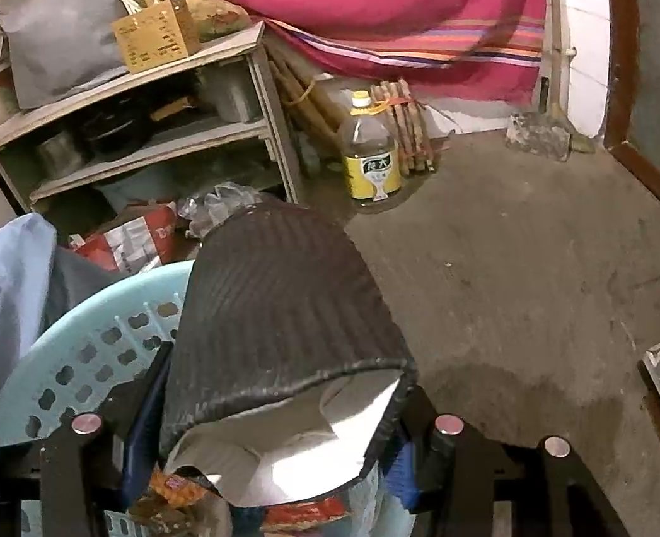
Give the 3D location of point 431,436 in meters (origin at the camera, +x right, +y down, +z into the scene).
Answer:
(0.023, 0.036, 0.078)

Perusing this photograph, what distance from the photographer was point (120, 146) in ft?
2.667

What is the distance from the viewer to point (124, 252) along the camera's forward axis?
37.16 inches

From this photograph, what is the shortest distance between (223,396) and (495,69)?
1379mm

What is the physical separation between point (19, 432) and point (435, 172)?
48.24 inches

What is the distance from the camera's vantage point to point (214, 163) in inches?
41.43

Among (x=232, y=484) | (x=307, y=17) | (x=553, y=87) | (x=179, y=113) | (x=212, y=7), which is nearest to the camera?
(x=232, y=484)

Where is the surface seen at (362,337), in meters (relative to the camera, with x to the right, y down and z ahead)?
(0.006, 0.014, 0.076)

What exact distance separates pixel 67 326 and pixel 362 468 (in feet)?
0.739

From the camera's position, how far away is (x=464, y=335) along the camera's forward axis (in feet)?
2.534

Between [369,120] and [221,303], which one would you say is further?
[369,120]

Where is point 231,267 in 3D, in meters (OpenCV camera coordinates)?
(-0.025, 0.000, 0.098)

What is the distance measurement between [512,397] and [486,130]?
101.9 centimetres

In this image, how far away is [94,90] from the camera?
678 mm

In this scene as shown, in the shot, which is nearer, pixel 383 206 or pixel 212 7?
pixel 212 7

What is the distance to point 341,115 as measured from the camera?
1068 millimetres

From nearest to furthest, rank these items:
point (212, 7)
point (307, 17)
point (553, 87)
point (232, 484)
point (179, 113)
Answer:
point (232, 484) → point (212, 7) → point (179, 113) → point (307, 17) → point (553, 87)

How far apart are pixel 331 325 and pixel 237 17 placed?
974 mm

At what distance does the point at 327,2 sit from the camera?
2.969ft

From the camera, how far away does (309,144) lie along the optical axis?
116.6cm

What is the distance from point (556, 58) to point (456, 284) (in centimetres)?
99.0

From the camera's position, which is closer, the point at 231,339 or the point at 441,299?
the point at 231,339

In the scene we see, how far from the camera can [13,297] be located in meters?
0.306
